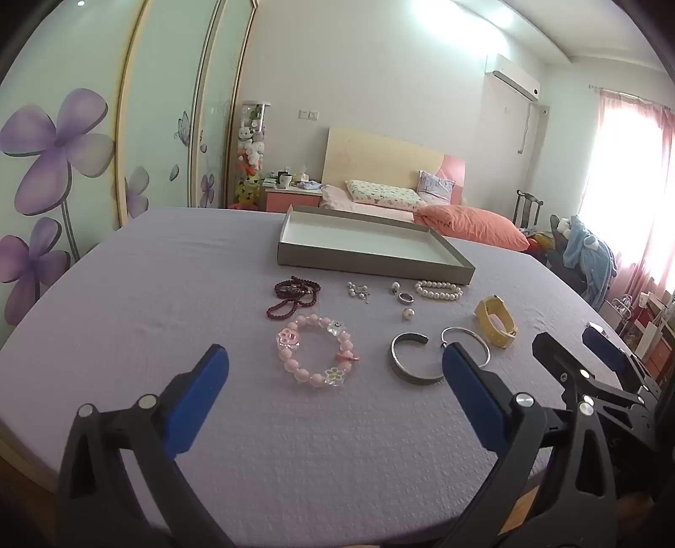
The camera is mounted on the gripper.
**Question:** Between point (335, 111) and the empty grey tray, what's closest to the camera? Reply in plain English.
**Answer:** The empty grey tray is nearer.

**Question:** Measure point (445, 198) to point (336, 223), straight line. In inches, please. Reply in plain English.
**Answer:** My estimate is 87.1 in.

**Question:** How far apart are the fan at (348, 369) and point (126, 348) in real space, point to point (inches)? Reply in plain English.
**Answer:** I don't see the fan anywhere in the frame.

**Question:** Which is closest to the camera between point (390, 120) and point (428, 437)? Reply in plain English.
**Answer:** I'd say point (428, 437).

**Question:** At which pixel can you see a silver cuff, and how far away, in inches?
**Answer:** (411, 358), 9.8 in

